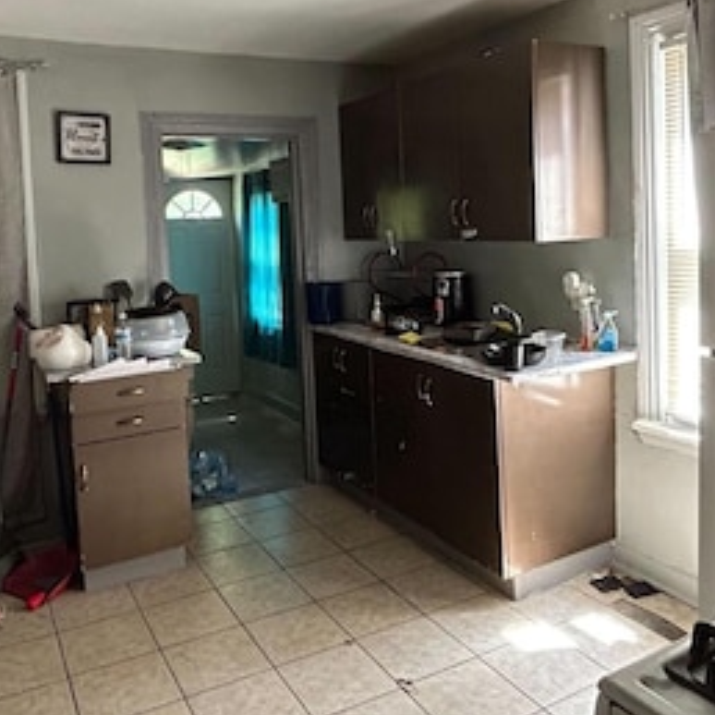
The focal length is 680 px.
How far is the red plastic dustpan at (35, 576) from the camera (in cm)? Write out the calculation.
Edges: (6, 596), (70, 549)
Actual size ≈ 33.5 cm
Apparent size = √((70 − 6)² + (596 − 549)²) = 79 px
Depth = focal length × actual size / apparent size = 680 × 33.5 / 79 = 288.4 cm
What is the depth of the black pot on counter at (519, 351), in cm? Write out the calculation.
Edges: (481, 357), (548, 350)
Actual size ≈ 26.5 cm
Apparent size = √((548 − 481)² + (357 − 350)²) = 67 px
Depth = focal length × actual size / apparent size = 680 × 26.5 / 67 = 269.0 cm
